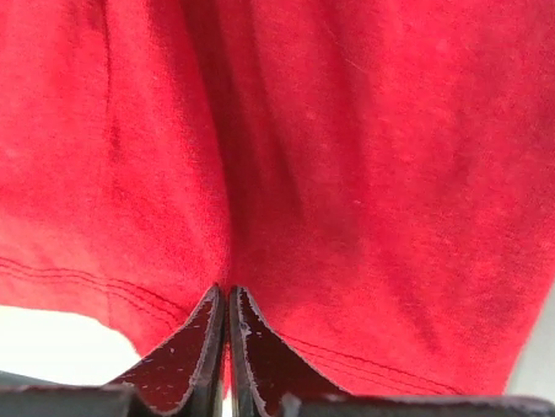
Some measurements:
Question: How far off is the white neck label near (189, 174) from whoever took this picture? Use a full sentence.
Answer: I can't tell, because I don't see any white neck label.

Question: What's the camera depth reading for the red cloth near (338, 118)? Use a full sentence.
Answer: By my estimate, the red cloth near (338, 118) is 13.8 cm from the camera.

